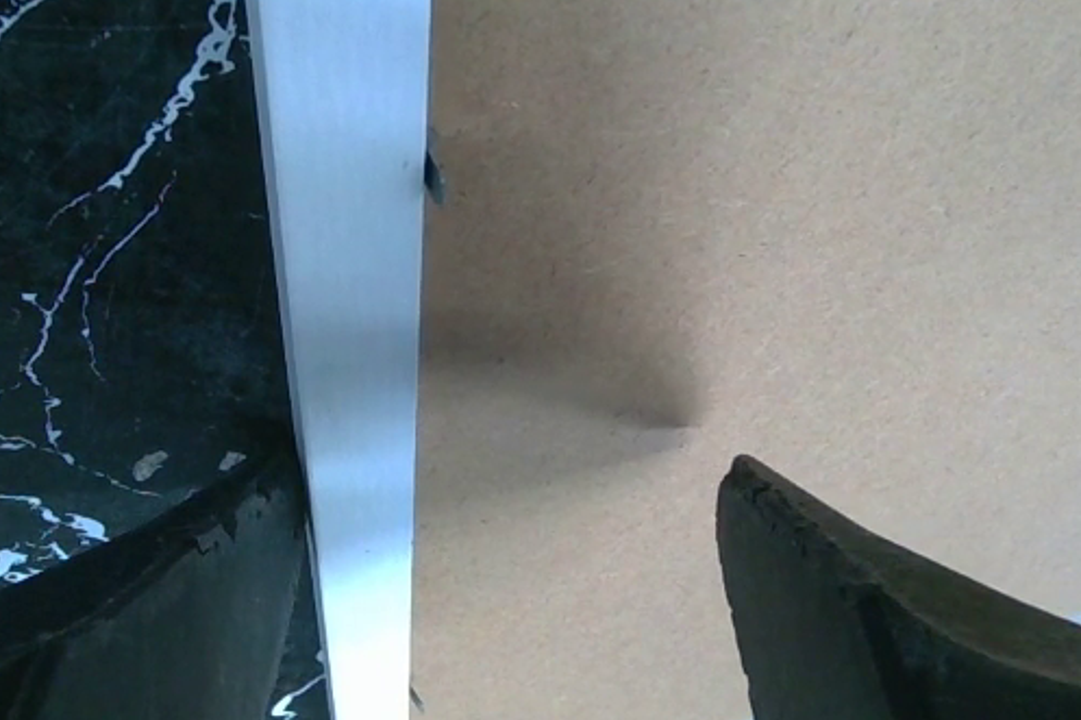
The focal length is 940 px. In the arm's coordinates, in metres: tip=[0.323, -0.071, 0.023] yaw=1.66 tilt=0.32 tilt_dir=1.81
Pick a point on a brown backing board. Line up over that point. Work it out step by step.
Brown backing board: at (949, 122)
Where the gripper would land: (505, 467)
Error right in the picture ≈ 0.063 m
Error up in the picture ≈ 0.051 m
Picture right, in the arm's axes = (cos(yaw), sin(yaw)) = (cos(1.66), sin(1.66)) = (-0.089, 0.996)
Picture up, in the arm's axes = (-sin(yaw), cos(yaw)) = (-0.996, -0.089)
Move = error right × picture right + error up × picture up = 0.063 × (-0.089, 0.996) + 0.051 × (-0.996, -0.089) = (-0.056, 0.058) m
Target = tip + move = (0.323, -0.071) + (-0.056, 0.058) = (0.267, -0.013) m
Length of the move = √((-0.056)² + 0.058²) = 0.081 m
Already lined up (within 0.02 m)? 0.081 ≥ 0.02, so no
